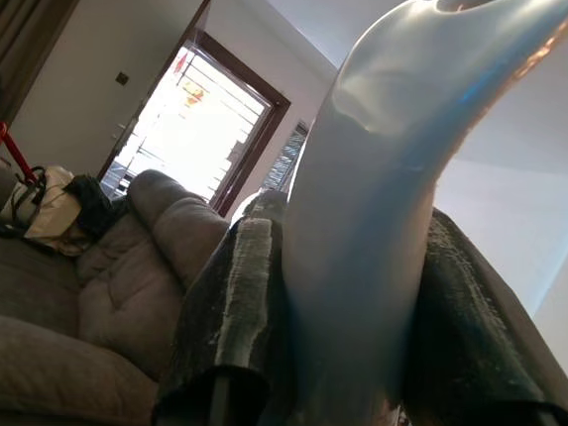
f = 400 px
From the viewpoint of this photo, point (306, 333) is 6 centimetres away.
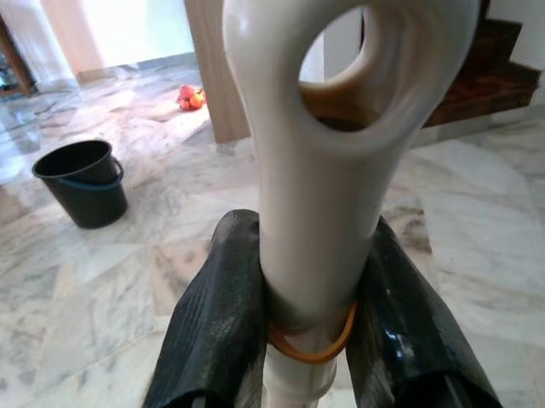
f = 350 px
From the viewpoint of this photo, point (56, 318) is 103 centimetres away.
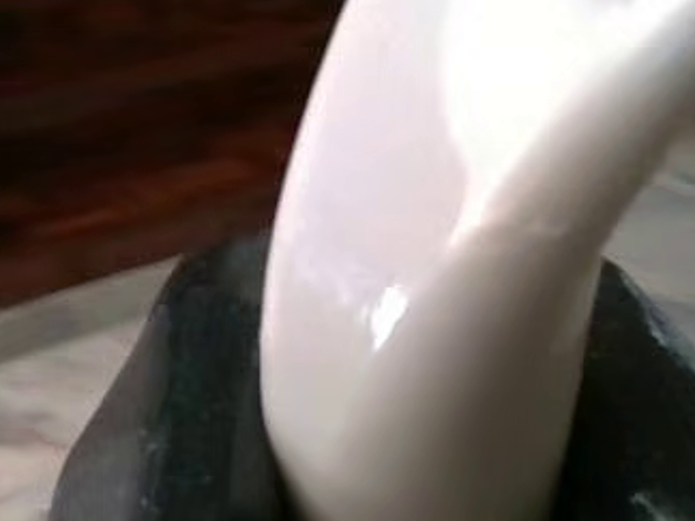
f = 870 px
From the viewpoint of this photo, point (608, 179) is 8 centimetres away.
